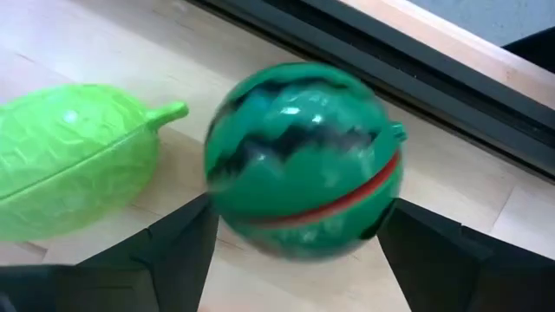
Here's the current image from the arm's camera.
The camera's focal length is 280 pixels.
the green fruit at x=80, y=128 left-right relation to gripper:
left
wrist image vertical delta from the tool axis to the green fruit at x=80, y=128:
up by 3.3 cm
